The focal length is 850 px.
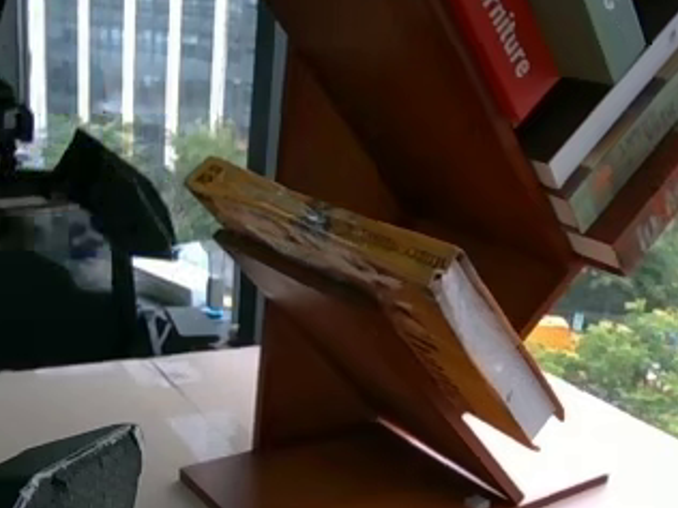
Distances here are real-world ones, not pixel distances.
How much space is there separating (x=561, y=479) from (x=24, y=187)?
434 mm

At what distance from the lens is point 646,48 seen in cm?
36.0

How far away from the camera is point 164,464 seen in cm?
57.9

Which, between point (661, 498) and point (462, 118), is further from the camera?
point (661, 498)

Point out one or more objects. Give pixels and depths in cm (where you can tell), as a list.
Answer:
- reddish-brown wooden bookshelf (374, 494)
- yellow-orange book (402, 271): 33.7 cm

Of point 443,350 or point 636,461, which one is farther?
point 636,461

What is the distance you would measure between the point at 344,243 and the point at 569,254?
12.5cm

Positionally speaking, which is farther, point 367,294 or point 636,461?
point 636,461

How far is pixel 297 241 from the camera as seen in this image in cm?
38.9

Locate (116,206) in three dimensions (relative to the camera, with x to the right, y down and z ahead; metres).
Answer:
(-0.086, -0.018, 0.337)

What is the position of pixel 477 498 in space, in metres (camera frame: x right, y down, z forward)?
(0.092, 0.163, 0.548)

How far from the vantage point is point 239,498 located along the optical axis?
520mm

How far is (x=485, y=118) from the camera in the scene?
370 millimetres

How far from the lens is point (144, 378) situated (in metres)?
0.73

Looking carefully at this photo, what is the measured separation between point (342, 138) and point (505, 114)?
148 mm

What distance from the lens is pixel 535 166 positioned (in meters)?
0.37

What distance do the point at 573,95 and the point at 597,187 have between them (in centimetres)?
4.1

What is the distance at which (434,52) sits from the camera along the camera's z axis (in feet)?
1.19
